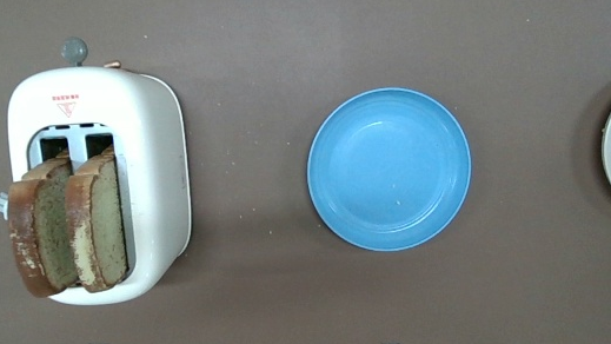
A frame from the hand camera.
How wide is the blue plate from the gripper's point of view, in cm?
about 19.8 cm
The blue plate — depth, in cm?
about 56.2 cm
